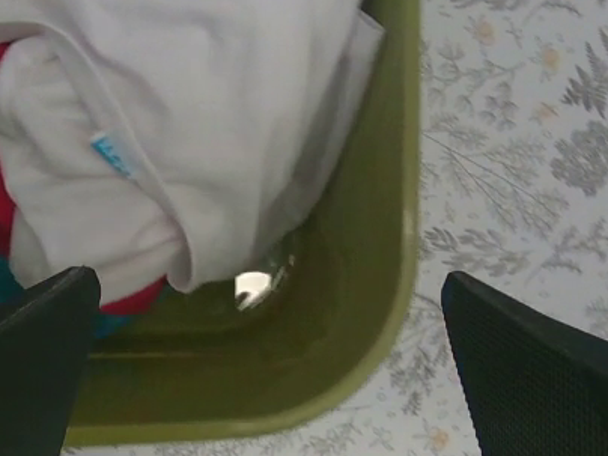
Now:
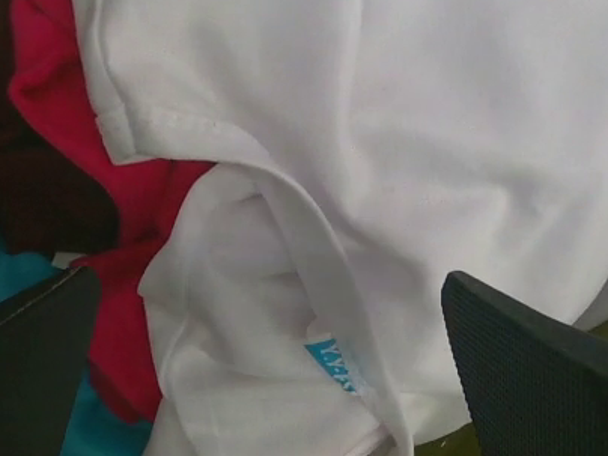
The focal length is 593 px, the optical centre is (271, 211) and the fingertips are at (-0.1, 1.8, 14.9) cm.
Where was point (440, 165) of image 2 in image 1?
[158, 18]
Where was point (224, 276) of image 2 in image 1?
[36, 105]
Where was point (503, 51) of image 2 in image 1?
out of view
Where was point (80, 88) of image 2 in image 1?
out of view
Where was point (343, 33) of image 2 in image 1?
out of view
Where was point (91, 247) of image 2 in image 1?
out of view
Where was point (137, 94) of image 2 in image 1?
out of view
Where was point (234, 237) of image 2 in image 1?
[40, 79]
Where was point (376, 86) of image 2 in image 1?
out of view
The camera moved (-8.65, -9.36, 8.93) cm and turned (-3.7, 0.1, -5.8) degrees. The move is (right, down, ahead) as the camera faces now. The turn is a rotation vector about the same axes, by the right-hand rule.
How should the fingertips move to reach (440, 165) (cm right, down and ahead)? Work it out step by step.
Match in image 1: (158, 18)
Lens distortion: small
With the camera's turn undone = (158, 18) rotated by (3.7, -0.1, 5.8) degrees = (177, -36)
Parallax in x = 177 − 440 = -263 px
Pixels from centre = 177 − 271 = -94 px
Depth = (focal length × move right − pixels from centre × move ahead) / parallax = (593 × (-8.65) − (-94) × 8.93) / (-263) = (-5129.45 − (-839.42)) / (-263) = -4290.03 / (-263) = 16.3 cm
Right of the camera = (x − centre x) × depth / focal length = (440 − 271) × 16.3 / 593 = 4.6 cm
Down from the camera = (y − centre y) × depth / focal length = (165 − 211) × 16.3 / 593 = -1.3 cm
From the fingertips = (right, down, depth) − fingertips = (4.6, -1.3, 16.3) − (-0.1, 1.8, 14.9) = (4.7, -3.1, 1.4) cm
Between the fingers? no
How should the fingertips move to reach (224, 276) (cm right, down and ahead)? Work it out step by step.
Match in image 1: (36, 105)
Lens distortion: small
With the camera's turn undone = (36, 105) rotated by (3.7, -0.1, 5.8) degrees = (45, 41)
Parallax in y = 41 − 276 = -235 px
Pixels from centre = 41 − 211 = -170 px
Depth = (focal length × move down − pixels from centre × move ahead) / parallax = (593 × (-9.36) − (-170) × 8.93) / (-235) = (-5550.48 − (-1518.1)) / (-235) = -4032.38 / (-235) = 17.2 cm
Right of the camera = (x − centre x) × depth / focal length = (224 − 271) × 17.2 / 593 = -1.4 cm
Down from the camera = (y − centre y) × depth / focal length = (276 − 211) × 17.2 / 593 = 1.9 cm
From the fingertips = (right, down, depth) − fingertips = (-1.4, 1.9, 17.2) − (-0.1, 1.8, 14.9) = (-1.3, 0.1, 2.3) cm
Between the fingers? maybe
